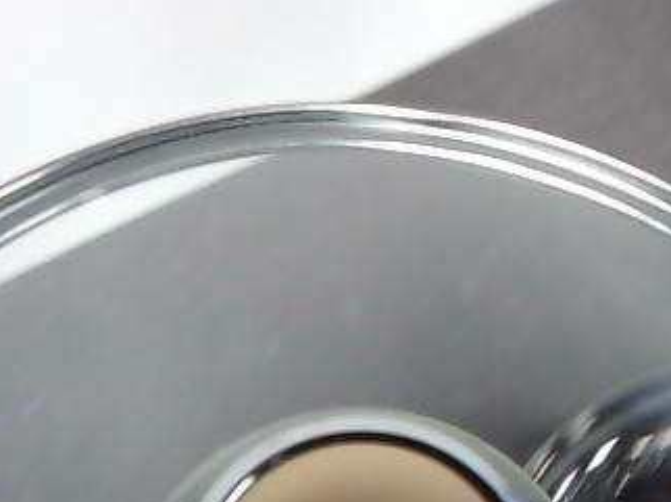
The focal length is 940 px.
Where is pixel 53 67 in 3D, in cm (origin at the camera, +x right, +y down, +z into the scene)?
(-21.1, -13.6, 73.5)

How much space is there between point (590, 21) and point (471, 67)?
98 mm

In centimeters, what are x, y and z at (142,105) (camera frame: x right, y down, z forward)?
(-15.3, -11.5, 77.7)

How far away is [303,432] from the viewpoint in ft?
0.367

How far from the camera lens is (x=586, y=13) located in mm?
773

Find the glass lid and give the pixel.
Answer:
(305, 305)

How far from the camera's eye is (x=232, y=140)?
0.189m

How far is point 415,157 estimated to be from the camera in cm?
20.0

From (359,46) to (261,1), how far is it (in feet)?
0.314

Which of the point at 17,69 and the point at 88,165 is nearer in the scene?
the point at 88,165

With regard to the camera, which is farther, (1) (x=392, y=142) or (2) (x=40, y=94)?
(2) (x=40, y=94)

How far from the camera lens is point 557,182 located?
0.190m

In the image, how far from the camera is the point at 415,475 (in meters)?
0.106

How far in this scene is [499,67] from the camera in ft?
2.524

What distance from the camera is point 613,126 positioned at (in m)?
0.688

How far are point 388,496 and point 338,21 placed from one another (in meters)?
0.705

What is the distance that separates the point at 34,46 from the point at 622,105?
1.411 ft
